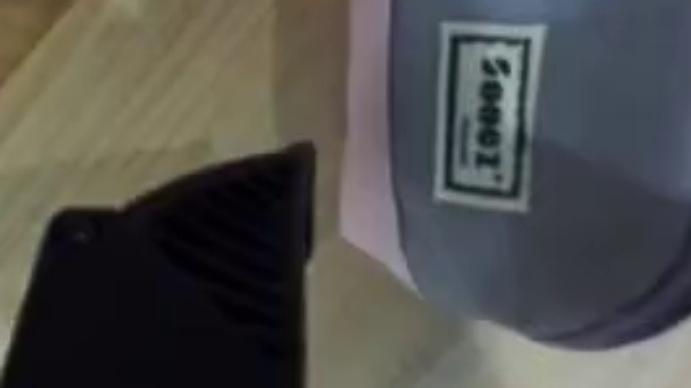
camera to the surface at (327, 251) distance pls
Tell me briefly.
Answer:
Somewhere near 26.0 cm.
camera to the surface at (488, 269) distance pls
Tell me briefly.
Answer:
Somewhere near 20.0 cm.
camera to the surface at (590, 233) distance pls
Tell me briefly.
Answer:
Somewhere near 17.9 cm.
camera to the surface at (397, 95) distance pls
Tell me briefly.
Answer:
Somewhere near 21.4 cm.
camera to the surface at (494, 131) distance pls
Tell me briefly.
Answer:
Somewhere near 18.9 cm.
